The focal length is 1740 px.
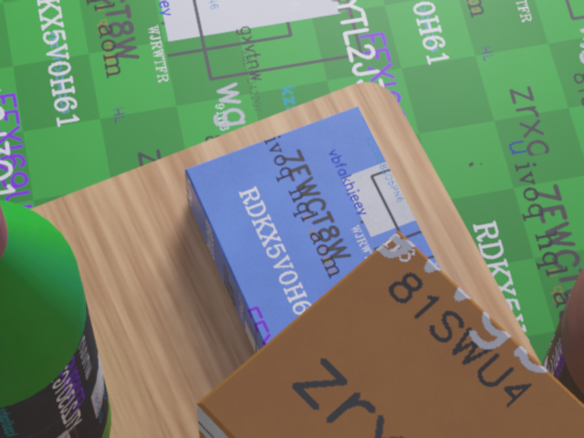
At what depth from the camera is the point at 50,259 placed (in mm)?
526

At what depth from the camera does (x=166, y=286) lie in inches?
26.31

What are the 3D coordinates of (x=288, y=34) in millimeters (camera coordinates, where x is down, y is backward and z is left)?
(-77, -720, 1)

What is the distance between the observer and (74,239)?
0.68m

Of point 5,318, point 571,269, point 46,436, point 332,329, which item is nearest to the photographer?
point 332,329

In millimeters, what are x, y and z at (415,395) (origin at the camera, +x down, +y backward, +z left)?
(33, -329, -23)

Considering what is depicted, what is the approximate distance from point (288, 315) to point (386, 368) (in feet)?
0.99

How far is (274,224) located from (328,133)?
0.04m

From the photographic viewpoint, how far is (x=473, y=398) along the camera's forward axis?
0.33 m

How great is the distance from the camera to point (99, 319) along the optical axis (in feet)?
2.17

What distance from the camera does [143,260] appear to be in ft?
2.21

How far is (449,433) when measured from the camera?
1.070ft

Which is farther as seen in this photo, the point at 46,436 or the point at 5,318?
the point at 46,436

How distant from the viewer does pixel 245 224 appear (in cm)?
65.0

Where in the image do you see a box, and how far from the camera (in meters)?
(297, 217), 0.651 meters

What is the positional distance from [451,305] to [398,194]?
320mm

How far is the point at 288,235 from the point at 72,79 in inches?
4.89

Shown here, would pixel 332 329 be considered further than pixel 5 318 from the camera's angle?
No
